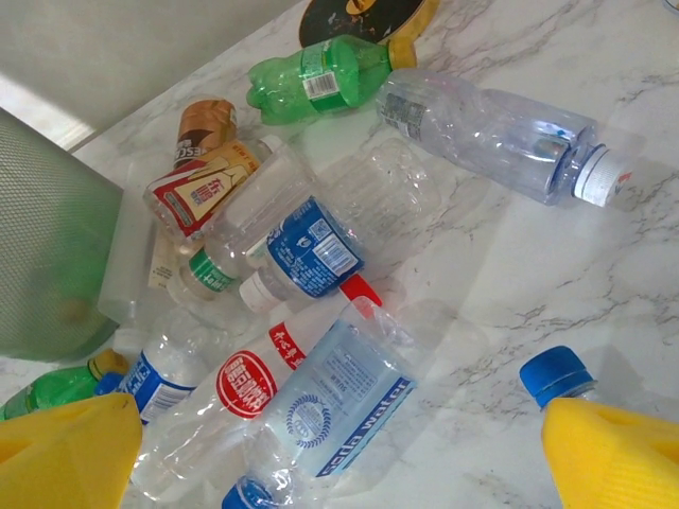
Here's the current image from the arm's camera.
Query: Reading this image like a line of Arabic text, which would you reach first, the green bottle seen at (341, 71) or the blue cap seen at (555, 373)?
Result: The blue cap.
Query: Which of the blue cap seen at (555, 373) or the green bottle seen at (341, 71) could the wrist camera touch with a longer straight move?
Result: The green bottle.
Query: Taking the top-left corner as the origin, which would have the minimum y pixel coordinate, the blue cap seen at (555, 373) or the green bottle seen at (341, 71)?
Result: The green bottle.
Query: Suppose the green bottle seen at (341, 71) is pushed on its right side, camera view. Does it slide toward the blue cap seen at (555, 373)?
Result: No.
